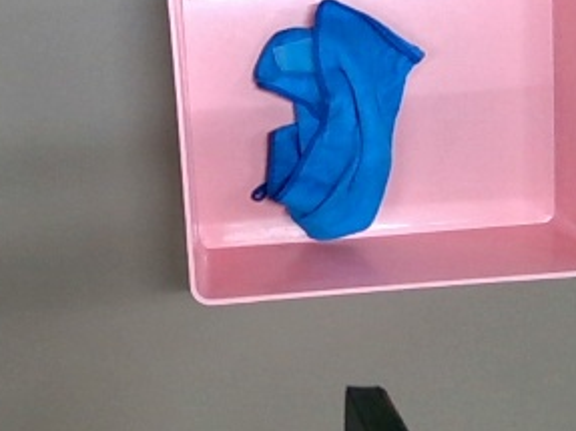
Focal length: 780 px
Q: Checking: how far is the spot at (338, 121) from my camera right now? No need to be exact. Spell it out.
A: sixty-two centimetres
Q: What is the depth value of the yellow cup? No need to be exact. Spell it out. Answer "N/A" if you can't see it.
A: N/A
Q: How far is the spot at (117, 345) from where the picture was taken? No need to be exact. Spell it out.
A: sixty-seven centimetres
Q: depth from camera for the fabric
No need to be exact. Spell it out. Answer "N/A" if you can't see it.
A: sixty-two centimetres
